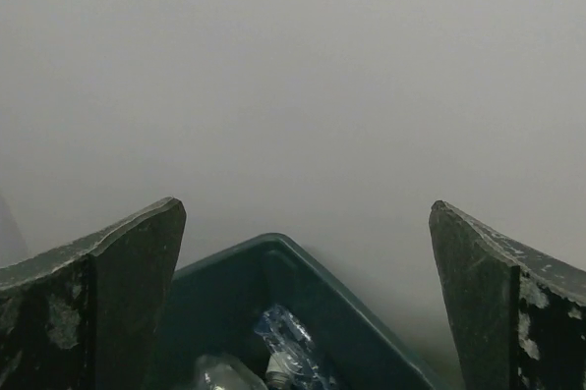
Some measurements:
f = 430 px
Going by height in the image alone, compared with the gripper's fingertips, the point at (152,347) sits lower.
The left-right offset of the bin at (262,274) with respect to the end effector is 5.6 cm left.
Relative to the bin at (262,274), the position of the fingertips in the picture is higher.
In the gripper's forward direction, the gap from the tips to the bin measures 9.6 cm.
